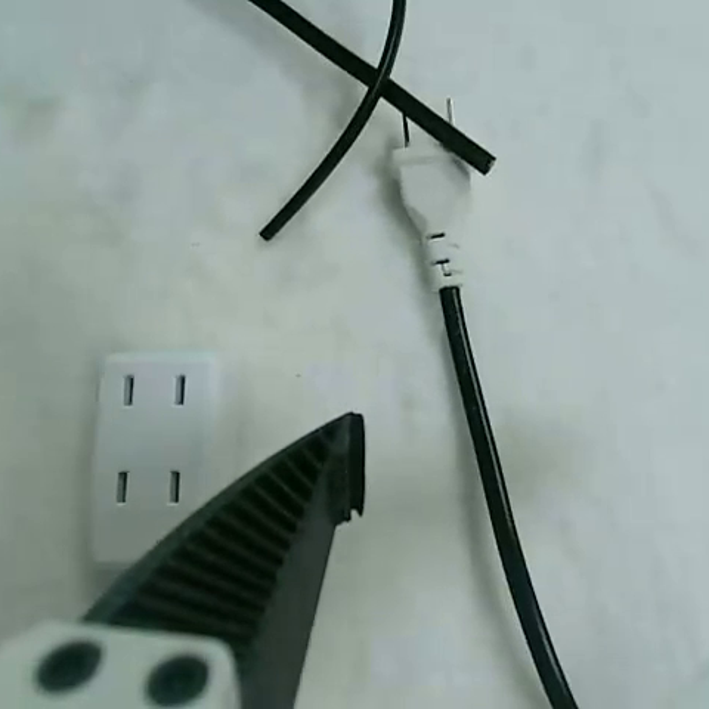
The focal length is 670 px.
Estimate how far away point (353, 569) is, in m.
0.164
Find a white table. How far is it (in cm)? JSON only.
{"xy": [690, 222], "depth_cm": 18.2}
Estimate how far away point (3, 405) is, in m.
0.178
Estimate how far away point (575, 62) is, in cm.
19.5
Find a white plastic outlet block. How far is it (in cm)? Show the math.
Location: (155, 451)
Opposite edges: (95, 454), (207, 464)
Span in pixels = √((207 - 95)² + (464 - 454)²) = 112 px
Actual span ≈ 2.6 cm
Distance from the camera = focal length × actual span / span in pixels = 670 × 2.6 / 112 = 15.6 cm
